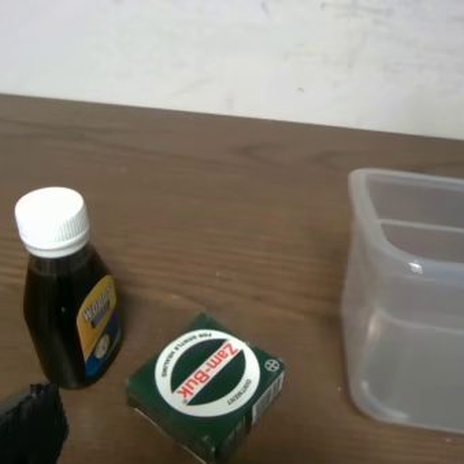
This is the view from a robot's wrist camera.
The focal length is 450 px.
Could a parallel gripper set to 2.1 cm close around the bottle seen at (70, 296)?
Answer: no
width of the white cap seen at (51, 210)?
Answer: 2.9 cm
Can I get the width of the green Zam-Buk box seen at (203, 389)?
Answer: 6.3 cm
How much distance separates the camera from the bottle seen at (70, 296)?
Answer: 21.5 cm
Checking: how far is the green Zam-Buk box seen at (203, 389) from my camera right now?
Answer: 23.1 cm
